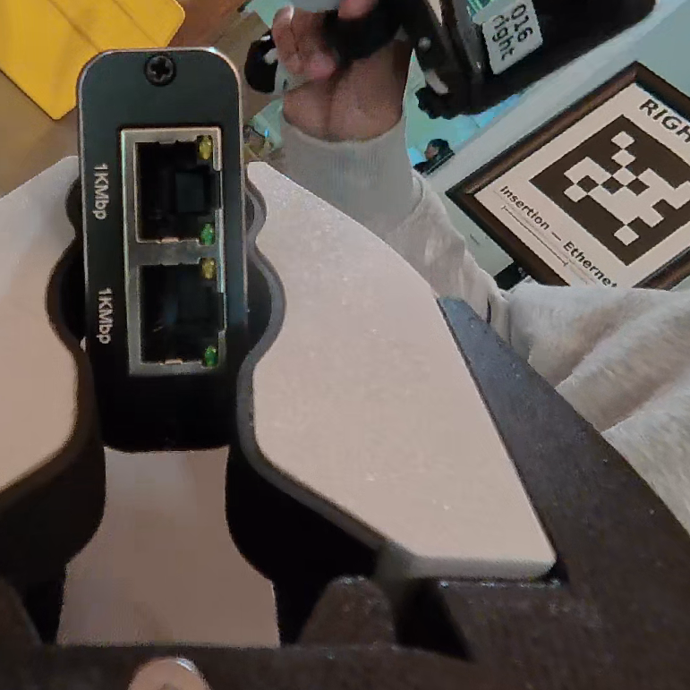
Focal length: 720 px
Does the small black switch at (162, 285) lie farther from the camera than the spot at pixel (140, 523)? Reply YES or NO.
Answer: NO
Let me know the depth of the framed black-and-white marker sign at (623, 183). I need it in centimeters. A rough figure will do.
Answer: 96 centimeters
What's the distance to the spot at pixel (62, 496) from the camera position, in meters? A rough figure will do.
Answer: 0.07 meters
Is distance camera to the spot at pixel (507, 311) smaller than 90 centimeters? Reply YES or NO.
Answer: YES
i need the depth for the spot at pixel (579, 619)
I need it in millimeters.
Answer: 69 millimeters
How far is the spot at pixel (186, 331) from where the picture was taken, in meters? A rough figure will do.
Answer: 0.09 meters
